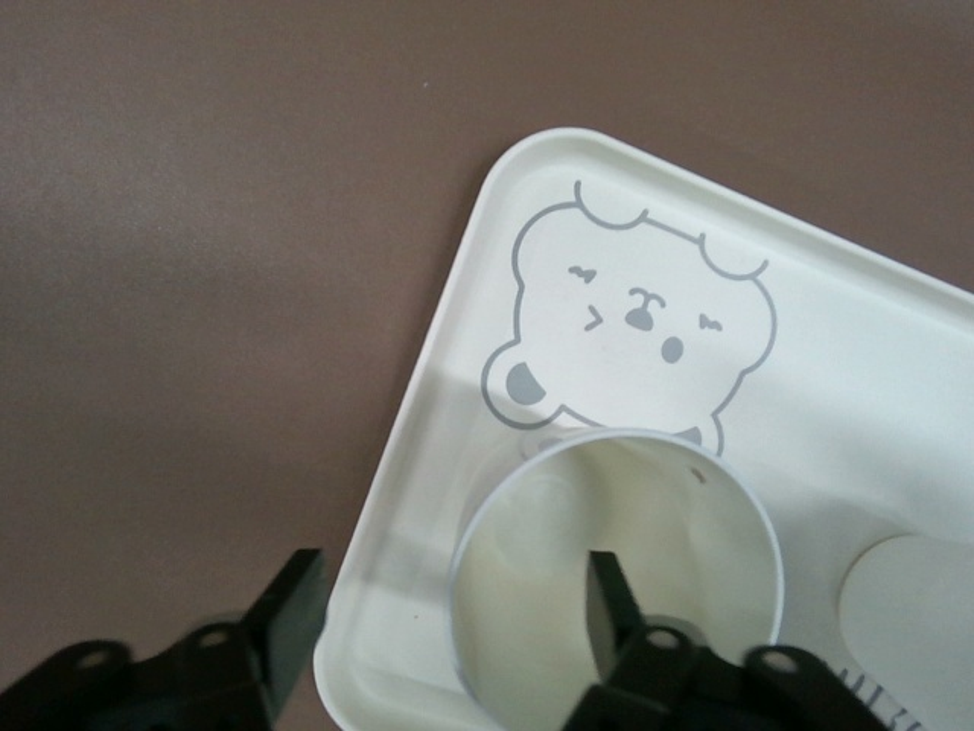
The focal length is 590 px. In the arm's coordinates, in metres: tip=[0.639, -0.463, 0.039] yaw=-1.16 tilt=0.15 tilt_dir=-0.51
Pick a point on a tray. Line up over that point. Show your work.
Tray: pixel (799, 354)
Spot straight below the gripper: (454, 595)
Offset right in the picture ~ 0.132 m
Offset up in the picture ~ 0.067 m
Picture right, in the arm's axes = (cos(yaw), sin(yaw)) = (cos(-1.16), sin(-1.16)) = (0.399, -0.917)
Picture up, in the arm's axes = (-sin(yaw), cos(yaw)) = (0.917, 0.399)
Move = offset right * picture right + offset up * picture up = 0.132 * (0.399, -0.917) + 0.067 * (0.917, 0.399) = (0.114, -0.094) m
Goal = tip + move = (0.639, -0.463) + (0.114, -0.094) = (0.753, -0.557) m
Distance to move = sqrt(0.114**2 + (-0.094)**2) = 0.148 m
Lined up before the move (within 0.02 m)? 0.148 >= 0.02, so no
